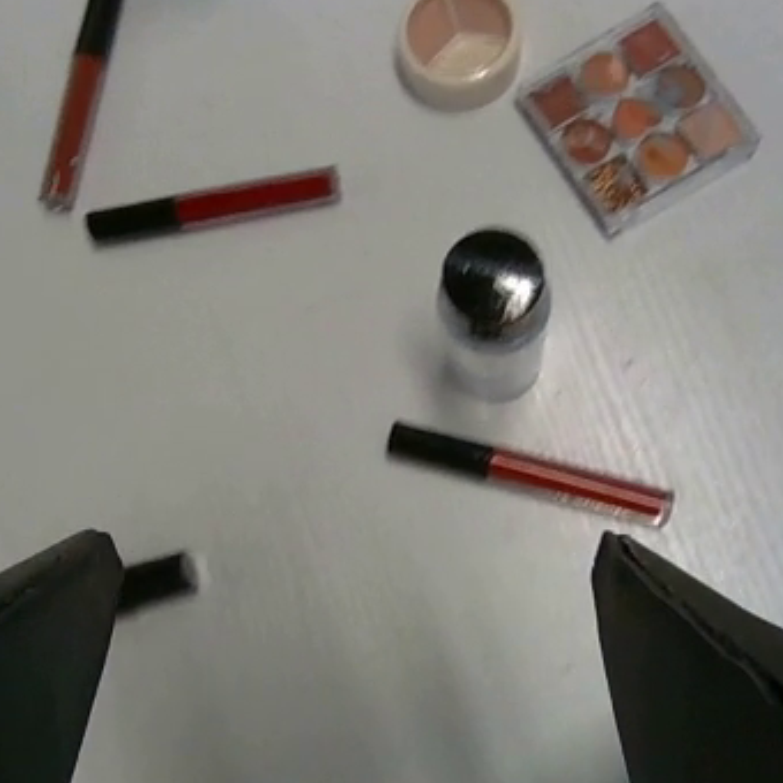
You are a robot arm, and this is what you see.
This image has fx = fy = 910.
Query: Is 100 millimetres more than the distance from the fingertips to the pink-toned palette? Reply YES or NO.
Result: NO
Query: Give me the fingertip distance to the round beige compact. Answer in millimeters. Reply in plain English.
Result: The round beige compact is 272 millimetres away.
